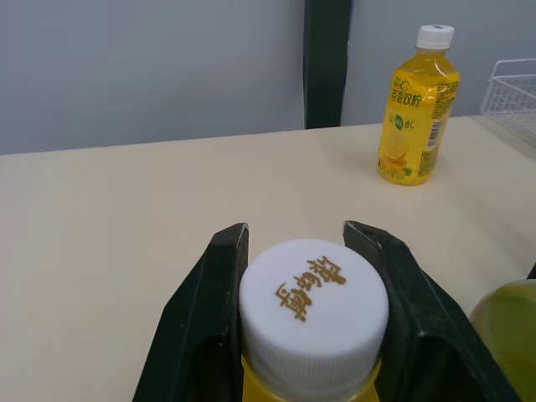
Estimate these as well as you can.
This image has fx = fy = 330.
How far should the jaws open to grab the small yellow bottle at <416, 105>?
Approx. 62 mm
Give me the longest visible dimension of the small yellow bottle at <416, 105>.
Approx. 160 mm
What's the distance from my viewpoint to the small yellow bottle at <416, 105>?
Approx. 319 mm
What distance separates the white cap at <314, 305> from the camera?
Approx. 65 mm
